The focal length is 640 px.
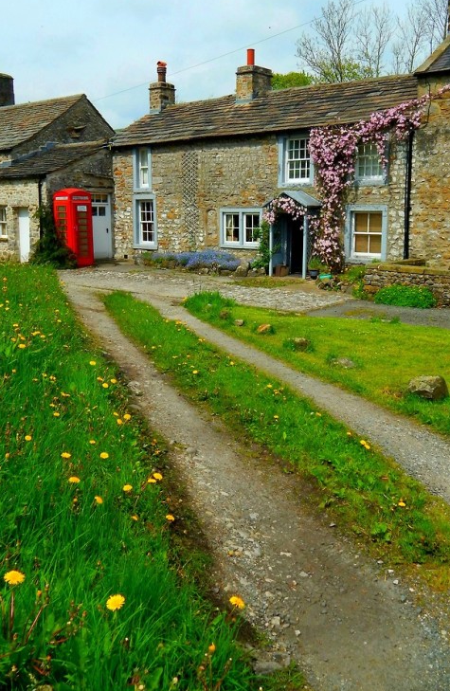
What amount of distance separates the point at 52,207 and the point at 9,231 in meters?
3.56

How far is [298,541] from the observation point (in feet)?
17.8

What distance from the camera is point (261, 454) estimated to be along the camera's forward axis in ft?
23.3

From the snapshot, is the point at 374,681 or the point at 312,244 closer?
the point at 374,681

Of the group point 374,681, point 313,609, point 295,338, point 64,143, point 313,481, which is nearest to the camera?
point 374,681

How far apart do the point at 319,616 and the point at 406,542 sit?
1270mm

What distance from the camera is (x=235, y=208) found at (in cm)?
2675

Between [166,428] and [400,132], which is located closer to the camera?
[166,428]

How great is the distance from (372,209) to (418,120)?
3.22m

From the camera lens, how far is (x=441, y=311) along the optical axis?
1710 centimetres

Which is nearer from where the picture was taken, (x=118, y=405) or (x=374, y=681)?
(x=374, y=681)

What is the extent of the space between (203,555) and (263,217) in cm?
2150

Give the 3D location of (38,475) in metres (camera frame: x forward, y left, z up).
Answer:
(4.52, 1.31, -0.91)

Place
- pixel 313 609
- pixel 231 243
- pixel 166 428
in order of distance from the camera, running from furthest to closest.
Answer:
pixel 231 243
pixel 166 428
pixel 313 609

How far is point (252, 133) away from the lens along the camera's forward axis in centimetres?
2538

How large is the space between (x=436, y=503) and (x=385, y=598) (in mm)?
1618

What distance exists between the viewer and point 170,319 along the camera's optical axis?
46.3 feet

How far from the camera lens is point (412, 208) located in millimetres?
21852

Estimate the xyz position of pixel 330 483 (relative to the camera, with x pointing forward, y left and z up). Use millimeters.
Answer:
(6327, -1032, -1357)

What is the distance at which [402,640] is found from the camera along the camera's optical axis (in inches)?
168

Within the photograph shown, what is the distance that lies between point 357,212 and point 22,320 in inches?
674

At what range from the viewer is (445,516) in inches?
230

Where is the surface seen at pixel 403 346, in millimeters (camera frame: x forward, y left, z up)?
(12060, -3333, -17)
